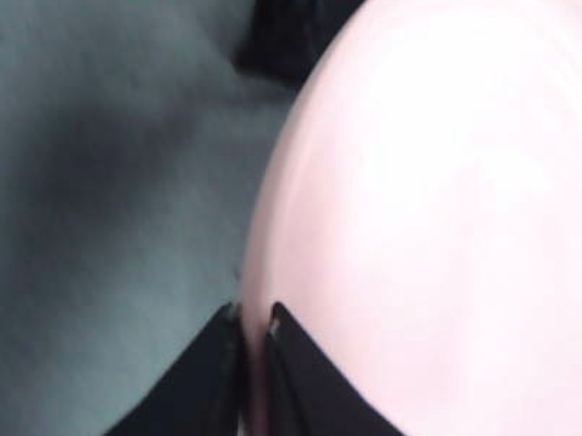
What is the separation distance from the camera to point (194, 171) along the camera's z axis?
35.5 cm

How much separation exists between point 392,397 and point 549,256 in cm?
7.8

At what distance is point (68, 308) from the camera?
0.311 m

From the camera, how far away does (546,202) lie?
209mm

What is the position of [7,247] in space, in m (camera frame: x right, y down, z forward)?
(-0.133, 0.014, 0.305)

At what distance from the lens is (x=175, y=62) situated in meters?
0.363

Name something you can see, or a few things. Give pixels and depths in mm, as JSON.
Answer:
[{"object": "pink plate", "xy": [488, 212], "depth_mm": 192}]

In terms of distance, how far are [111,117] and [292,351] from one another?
0.267 m

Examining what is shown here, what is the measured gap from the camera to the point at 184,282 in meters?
0.339

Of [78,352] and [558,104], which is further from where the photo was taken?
[78,352]

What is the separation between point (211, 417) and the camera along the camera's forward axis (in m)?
0.087

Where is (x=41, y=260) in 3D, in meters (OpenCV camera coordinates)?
(-0.119, 0.020, 0.310)

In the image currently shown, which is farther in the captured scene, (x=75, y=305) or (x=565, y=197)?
(x=75, y=305)

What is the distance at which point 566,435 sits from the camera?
0.703ft

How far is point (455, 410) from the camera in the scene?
182 millimetres

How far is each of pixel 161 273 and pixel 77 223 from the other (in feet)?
0.161

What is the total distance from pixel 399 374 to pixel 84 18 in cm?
27.0
